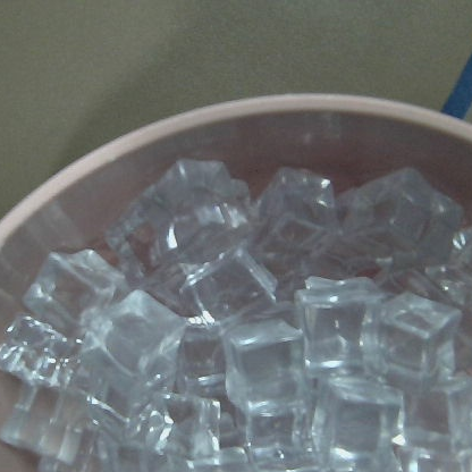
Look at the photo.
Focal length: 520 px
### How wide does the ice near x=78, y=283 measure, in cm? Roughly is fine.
approx. 2 cm

